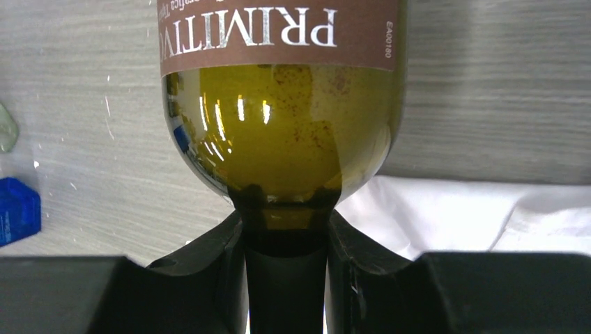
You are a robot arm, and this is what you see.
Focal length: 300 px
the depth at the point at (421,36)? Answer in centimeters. About 16.2 cm
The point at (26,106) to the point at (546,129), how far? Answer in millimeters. About 453 mm
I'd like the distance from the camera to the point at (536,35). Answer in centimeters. About 14.3 cm
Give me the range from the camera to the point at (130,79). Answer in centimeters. About 25.3 cm
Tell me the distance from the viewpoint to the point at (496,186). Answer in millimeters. About 161 mm
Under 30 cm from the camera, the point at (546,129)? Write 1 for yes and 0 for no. 1
